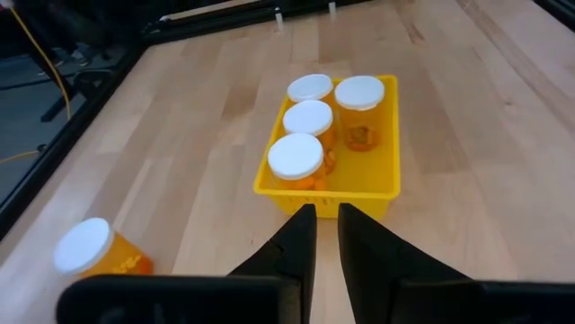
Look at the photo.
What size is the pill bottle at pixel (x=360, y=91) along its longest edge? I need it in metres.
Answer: Approximately 0.074 metres
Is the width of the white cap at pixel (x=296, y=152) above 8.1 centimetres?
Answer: Nope
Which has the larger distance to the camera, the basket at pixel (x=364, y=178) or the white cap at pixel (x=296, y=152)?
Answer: The basket
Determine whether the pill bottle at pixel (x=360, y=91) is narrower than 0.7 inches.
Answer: Nope
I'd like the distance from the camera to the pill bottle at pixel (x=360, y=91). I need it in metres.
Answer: Approximately 0.268 metres
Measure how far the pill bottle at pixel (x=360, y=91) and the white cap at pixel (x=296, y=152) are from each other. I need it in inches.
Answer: Approximately 3.5 inches
